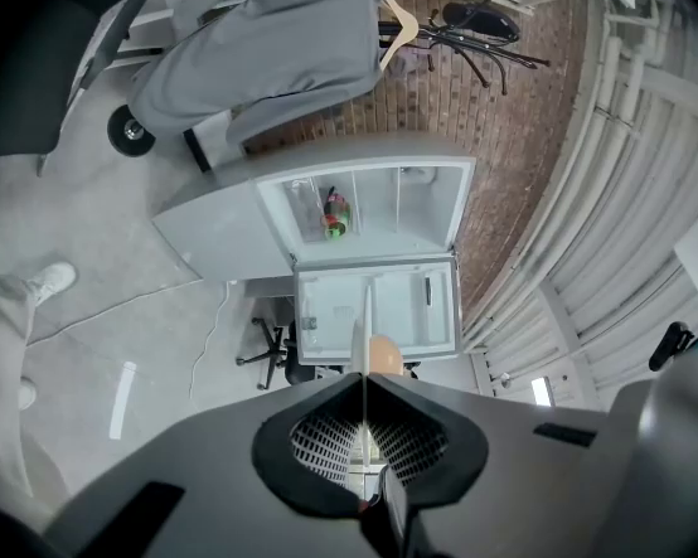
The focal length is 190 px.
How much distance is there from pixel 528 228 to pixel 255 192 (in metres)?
2.017

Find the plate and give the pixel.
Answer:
[366, 335]

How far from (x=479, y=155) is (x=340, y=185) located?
90.2 cm

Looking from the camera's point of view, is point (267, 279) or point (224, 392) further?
point (267, 279)

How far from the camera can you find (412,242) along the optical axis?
0.927m

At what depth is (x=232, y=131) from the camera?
55.3 cm

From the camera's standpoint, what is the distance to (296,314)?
2.822 ft

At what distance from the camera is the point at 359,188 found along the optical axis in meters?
1.075

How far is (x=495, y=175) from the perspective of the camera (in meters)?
0.994

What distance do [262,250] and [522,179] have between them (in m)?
1.734

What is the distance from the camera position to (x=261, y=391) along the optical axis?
1.504 meters

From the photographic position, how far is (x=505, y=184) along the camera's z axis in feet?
3.369

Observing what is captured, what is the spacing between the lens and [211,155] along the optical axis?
930 millimetres

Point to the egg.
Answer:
[384, 357]

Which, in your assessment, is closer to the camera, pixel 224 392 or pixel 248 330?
pixel 224 392

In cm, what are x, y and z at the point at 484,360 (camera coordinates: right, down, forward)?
(238.3, 146.7, 274.1)

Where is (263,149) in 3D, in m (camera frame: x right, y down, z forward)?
(-0.522, -0.779, 0.979)

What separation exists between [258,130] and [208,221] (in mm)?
410
